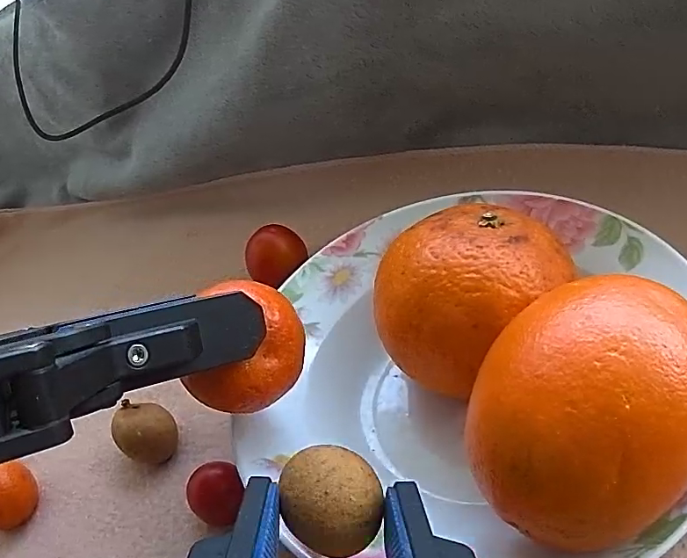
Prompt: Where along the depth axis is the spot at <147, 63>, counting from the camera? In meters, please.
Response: 0.31 meters

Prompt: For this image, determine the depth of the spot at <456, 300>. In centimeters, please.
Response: 16 centimeters

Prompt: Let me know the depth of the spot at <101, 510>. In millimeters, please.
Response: 201 millimeters

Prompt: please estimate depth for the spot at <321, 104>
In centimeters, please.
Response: 29 centimeters

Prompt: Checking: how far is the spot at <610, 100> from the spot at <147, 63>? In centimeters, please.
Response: 27 centimeters

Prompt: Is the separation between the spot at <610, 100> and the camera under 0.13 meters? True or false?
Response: false

